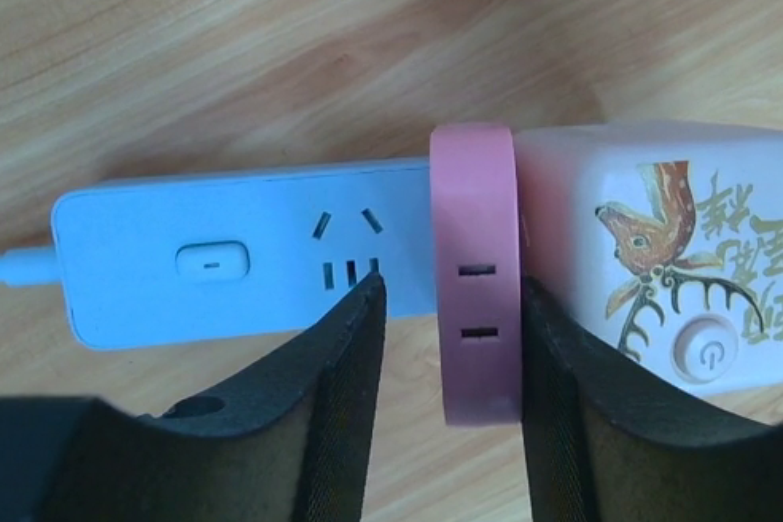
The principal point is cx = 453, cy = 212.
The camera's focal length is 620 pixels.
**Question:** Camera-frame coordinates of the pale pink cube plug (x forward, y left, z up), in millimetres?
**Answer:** (124, -46, -9)

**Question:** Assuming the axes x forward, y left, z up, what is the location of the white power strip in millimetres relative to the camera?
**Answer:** (163, 57, -12)

